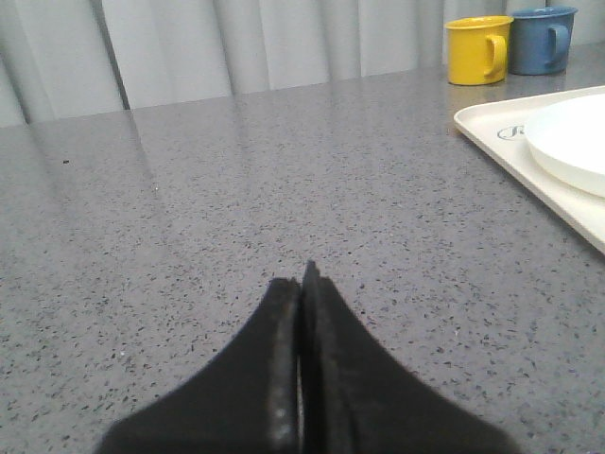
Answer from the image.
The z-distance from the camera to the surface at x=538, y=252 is 24.9 centimetres.
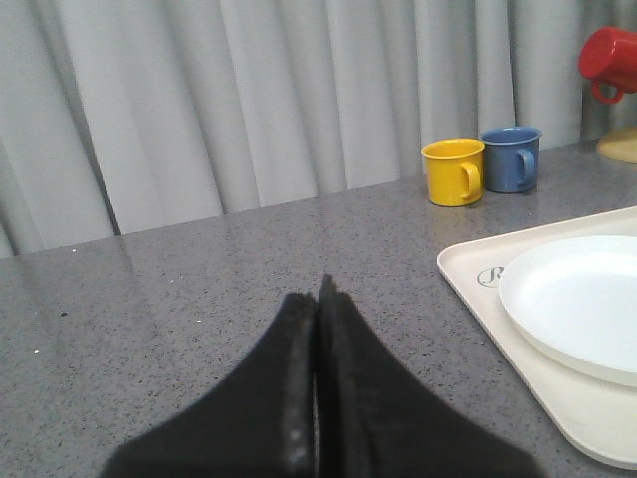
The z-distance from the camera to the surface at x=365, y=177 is 75.6 centimetres.
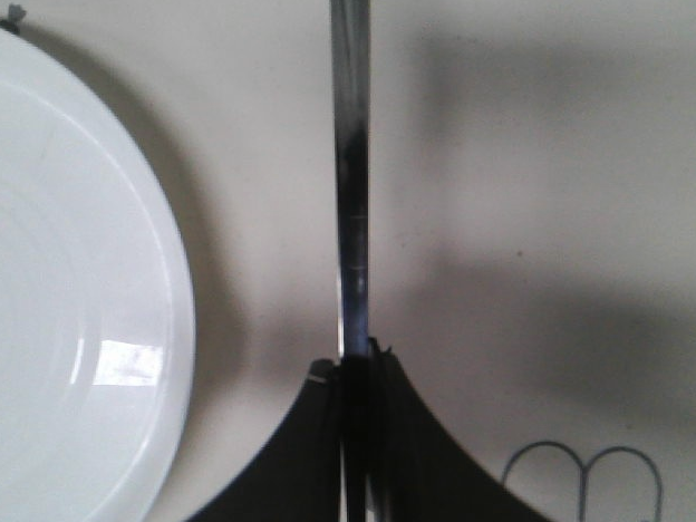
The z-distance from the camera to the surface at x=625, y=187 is 16.7 centimetres.
